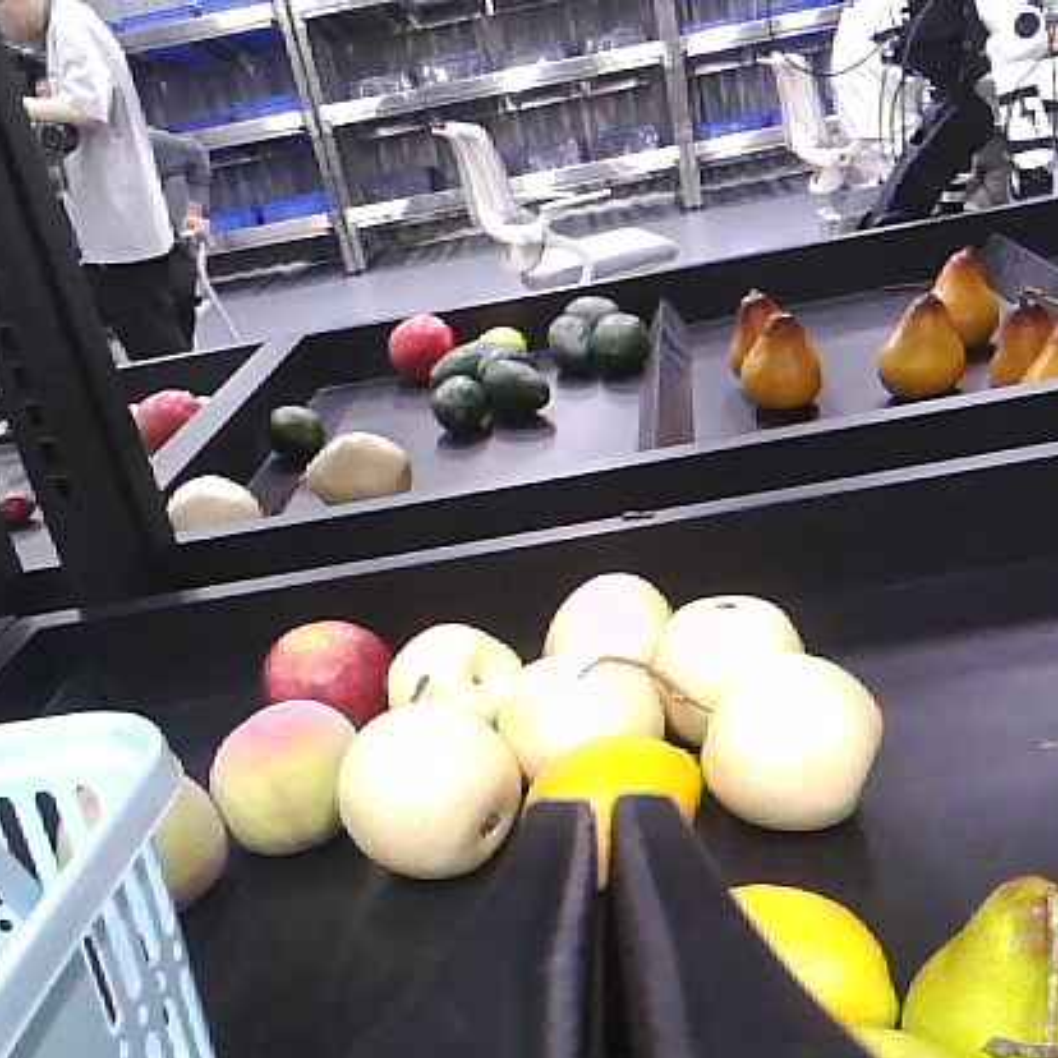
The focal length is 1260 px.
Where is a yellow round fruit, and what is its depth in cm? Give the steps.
Pixel: (821, 944)
Opposite edges: (768, 884), (893, 1020)
Size in the image = sqrt((893 - 768)^2 + (1020 - 884)^2) = 185 px
Real size: about 6.3 cm
Distance from the camera = focal length * real size / size in the image = 1260 * 6.3 / 185 = 42.9 cm
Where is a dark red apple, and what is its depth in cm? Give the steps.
Pixel: (420, 338)
Opposite edges: (396, 367), (443, 320)
Size in the image = sqrt((443 - 396)^2 + (367 - 320)^2) = 66 px
Real size: about 8.0 cm
Distance from the camera = focal length * real size / size in the image = 1260 * 8.0 / 66 = 152.7 cm
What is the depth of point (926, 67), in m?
2.274
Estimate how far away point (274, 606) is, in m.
0.820
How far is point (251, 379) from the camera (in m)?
1.385
